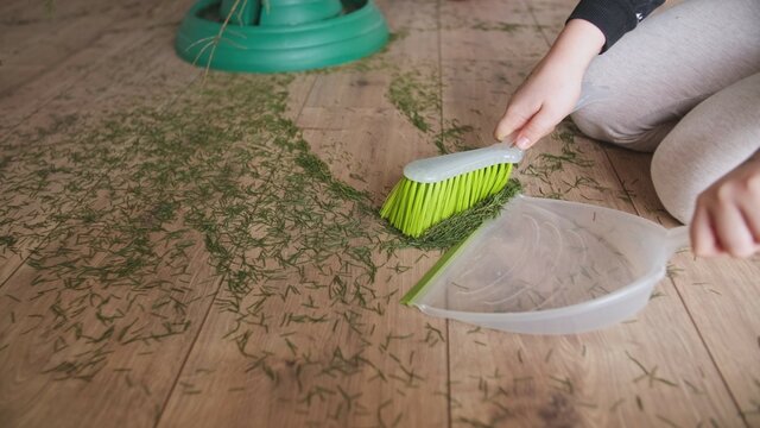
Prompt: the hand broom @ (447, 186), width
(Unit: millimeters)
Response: 52 millimetres

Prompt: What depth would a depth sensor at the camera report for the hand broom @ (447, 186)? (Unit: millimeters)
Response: 668 millimetres

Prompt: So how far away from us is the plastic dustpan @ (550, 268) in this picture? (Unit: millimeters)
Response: 629 millimetres

